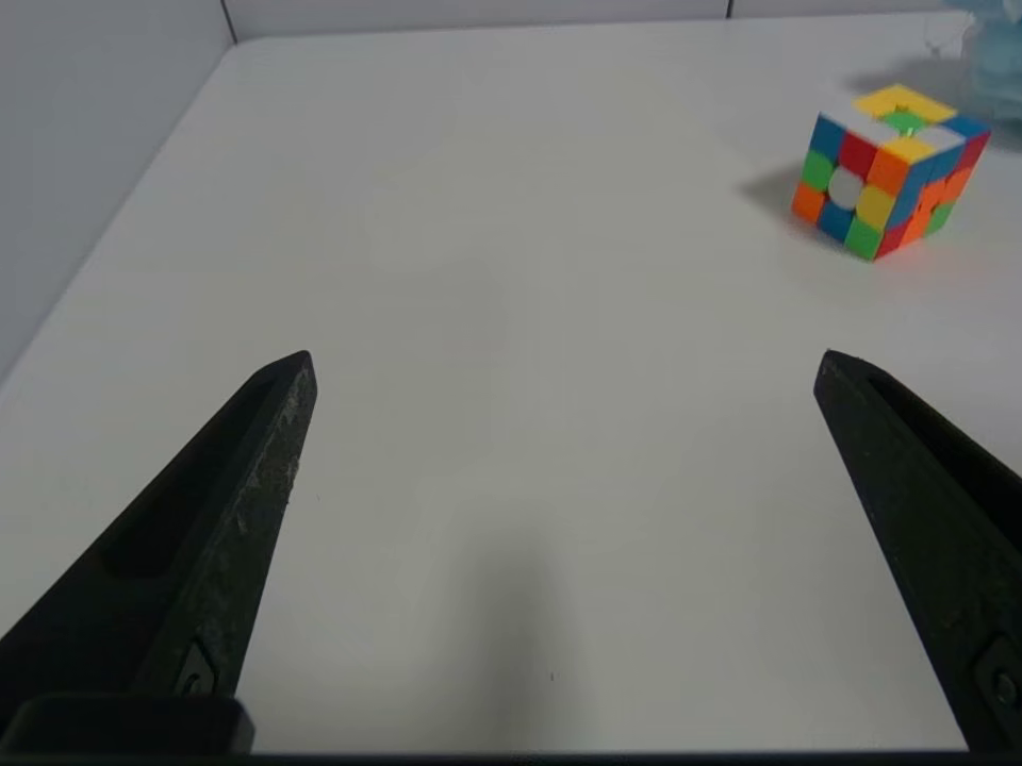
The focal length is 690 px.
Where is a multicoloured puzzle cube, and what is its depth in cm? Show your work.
Location: (895, 150)
Edge pixels: (845, 244), (920, 94)
Size in pixels = sqrt((920 - 845)**2 + (244 - 94)**2) = 168 px
Physical size ~ 7.6 cm
Depth = focal length * physical size / size in pixels = 690 * 7.6 / 168 = 31.2 cm
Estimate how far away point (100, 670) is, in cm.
6.3
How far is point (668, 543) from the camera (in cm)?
24.2
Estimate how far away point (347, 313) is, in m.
0.33
